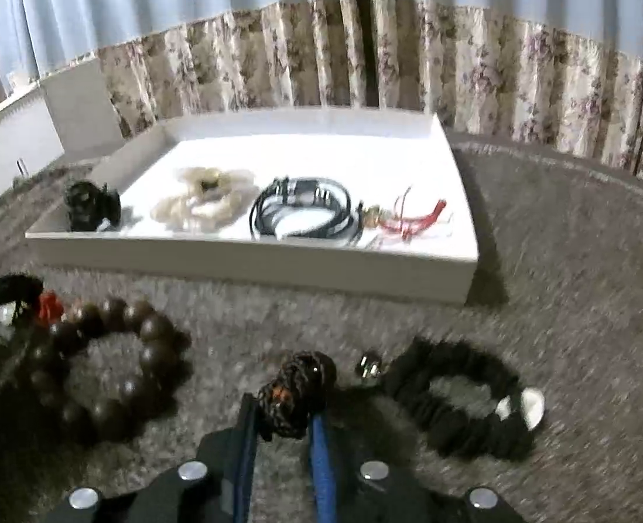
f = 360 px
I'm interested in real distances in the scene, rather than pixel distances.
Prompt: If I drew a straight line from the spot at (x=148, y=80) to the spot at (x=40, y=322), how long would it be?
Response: 65.0 inches.

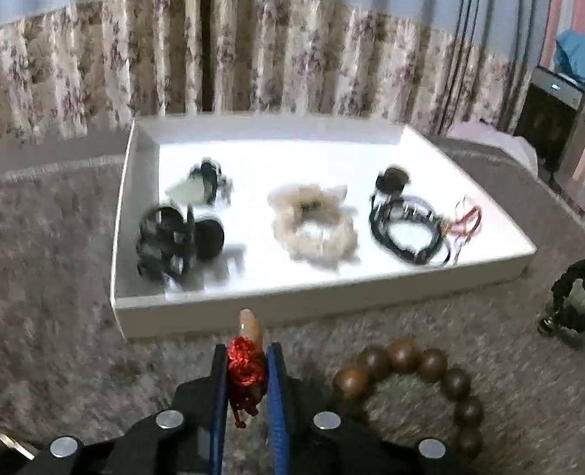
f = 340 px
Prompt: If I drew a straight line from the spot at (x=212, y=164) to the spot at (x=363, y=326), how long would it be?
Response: 6.9 inches.

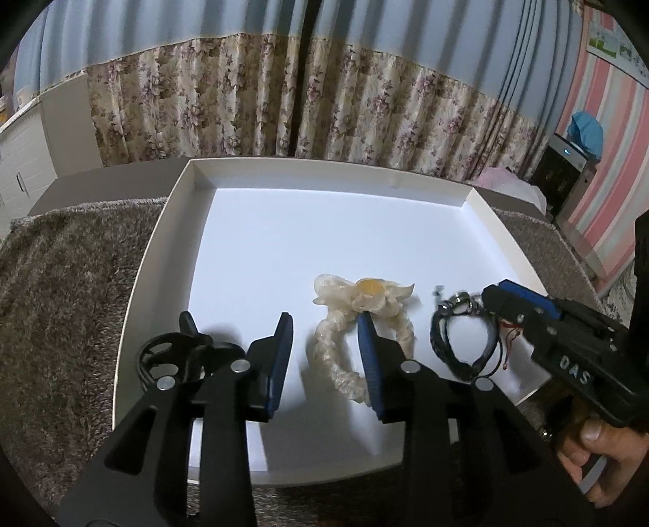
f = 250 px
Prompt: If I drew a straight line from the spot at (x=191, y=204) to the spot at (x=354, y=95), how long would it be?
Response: 49.3 inches.

